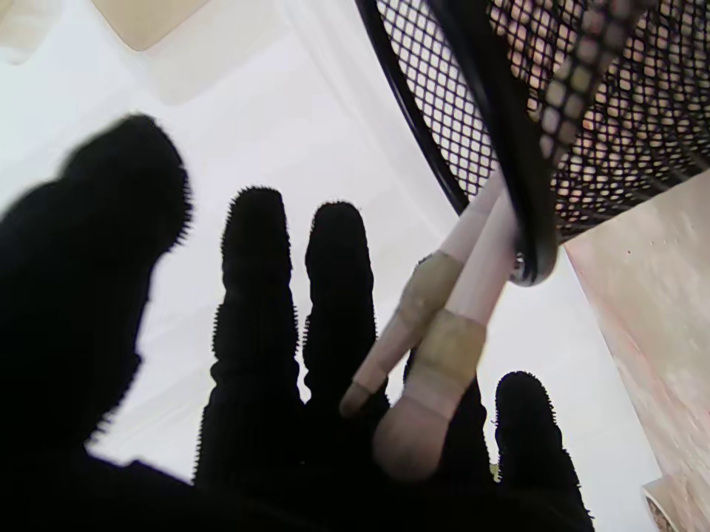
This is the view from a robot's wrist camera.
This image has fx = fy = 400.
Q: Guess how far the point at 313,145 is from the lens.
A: 360 mm.
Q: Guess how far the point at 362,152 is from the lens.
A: 367 mm.
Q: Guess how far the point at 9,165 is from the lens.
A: 334 mm.
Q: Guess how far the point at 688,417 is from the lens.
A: 307 mm.
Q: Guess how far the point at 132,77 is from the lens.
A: 329 mm.
